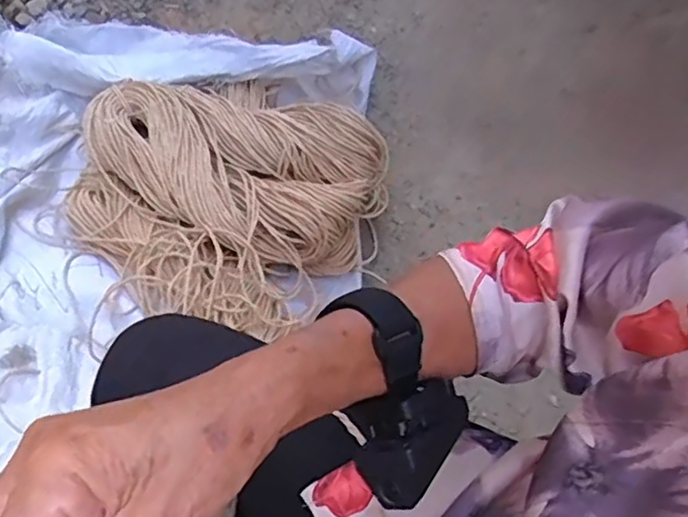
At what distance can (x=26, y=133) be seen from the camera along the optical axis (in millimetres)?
1071

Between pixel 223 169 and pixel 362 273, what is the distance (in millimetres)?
284

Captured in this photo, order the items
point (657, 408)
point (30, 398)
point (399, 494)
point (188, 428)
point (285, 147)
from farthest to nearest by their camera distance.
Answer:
1. point (285, 147)
2. point (30, 398)
3. point (399, 494)
4. point (657, 408)
5. point (188, 428)

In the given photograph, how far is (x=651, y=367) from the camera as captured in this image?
0.265 meters

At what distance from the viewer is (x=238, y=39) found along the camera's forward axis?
131.9cm

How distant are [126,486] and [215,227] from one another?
2.482 feet

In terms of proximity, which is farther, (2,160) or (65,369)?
(2,160)

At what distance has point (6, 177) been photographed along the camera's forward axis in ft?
3.190

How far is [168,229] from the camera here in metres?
1.005

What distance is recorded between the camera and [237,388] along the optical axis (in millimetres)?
253

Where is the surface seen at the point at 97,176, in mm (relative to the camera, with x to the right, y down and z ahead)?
(-406, -135, 1029)

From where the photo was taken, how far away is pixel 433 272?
1.107 ft

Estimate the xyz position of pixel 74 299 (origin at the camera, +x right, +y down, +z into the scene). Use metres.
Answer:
(-0.422, 0.064, 0.977)

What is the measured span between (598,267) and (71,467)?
0.262 m

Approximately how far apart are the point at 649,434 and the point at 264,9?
1.409m

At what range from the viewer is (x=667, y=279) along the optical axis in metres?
0.275

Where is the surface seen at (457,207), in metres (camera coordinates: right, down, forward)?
(0.206, -0.091, 1.127)

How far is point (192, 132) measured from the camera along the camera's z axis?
3.336 ft

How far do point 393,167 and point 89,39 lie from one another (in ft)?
2.229

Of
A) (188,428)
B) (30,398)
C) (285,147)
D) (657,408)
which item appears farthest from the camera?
(285,147)

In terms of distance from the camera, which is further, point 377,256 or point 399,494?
point 377,256

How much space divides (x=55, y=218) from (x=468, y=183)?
2.458 feet
